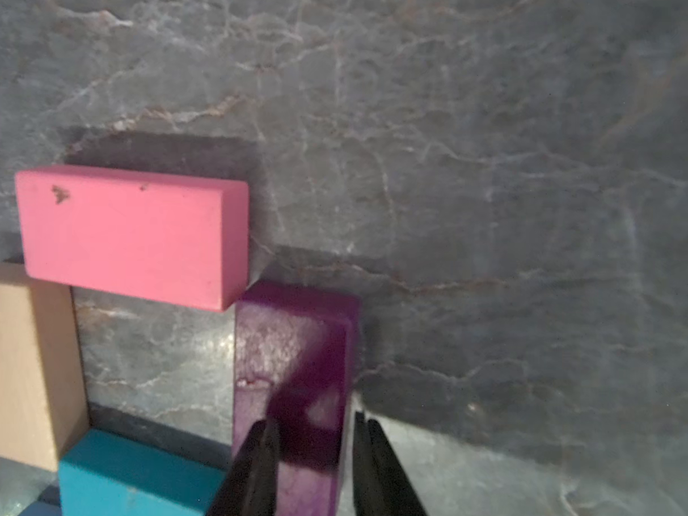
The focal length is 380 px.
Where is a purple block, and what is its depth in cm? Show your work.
Pixel: (294, 324)
Opposite edges: (233, 402), (345, 414)
Span in the image = sqrt((345 - 233)**2 + (414 - 402)**2) = 113 px
Physical span ~ 2.8 cm
Distance = focal length * physical span / span in the image = 380 * 2.8 / 113 = 9.4 cm
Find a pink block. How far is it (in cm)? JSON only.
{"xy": [139, 234], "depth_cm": 9.4}
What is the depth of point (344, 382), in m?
0.087
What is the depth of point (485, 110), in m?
0.083
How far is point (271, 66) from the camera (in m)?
0.092
